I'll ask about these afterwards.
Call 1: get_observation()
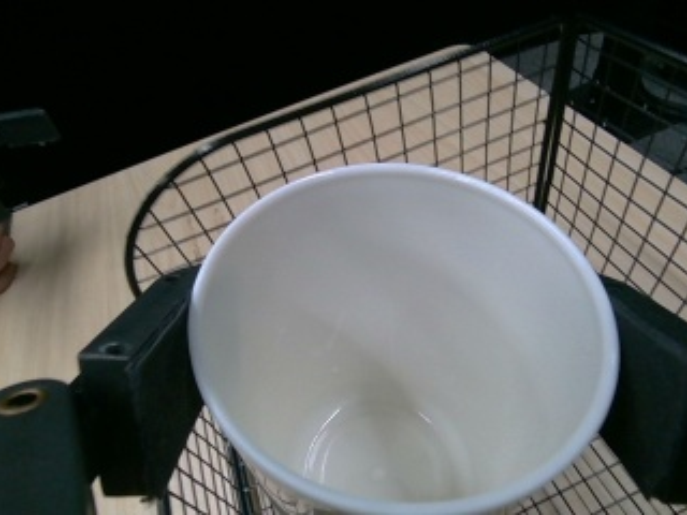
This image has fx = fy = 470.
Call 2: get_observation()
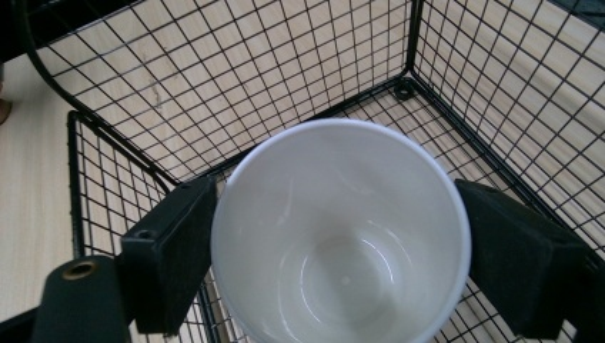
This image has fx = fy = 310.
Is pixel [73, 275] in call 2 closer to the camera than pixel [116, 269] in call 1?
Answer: yes
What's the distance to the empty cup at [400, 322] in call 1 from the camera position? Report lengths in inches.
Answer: 4.5 inches
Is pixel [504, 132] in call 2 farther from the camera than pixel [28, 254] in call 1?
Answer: no
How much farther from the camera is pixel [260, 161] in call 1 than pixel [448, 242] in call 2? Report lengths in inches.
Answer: 13.8 inches
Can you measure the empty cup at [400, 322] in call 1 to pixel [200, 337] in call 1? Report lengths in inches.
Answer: 2.2 inches
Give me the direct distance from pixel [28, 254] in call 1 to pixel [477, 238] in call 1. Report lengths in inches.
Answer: 17.1 inches
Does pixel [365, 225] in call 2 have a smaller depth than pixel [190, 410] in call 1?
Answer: no
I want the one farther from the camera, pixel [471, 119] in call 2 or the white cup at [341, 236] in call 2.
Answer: pixel [471, 119] in call 2
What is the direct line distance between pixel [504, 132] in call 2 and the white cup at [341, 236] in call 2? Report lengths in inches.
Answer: 6.1 inches
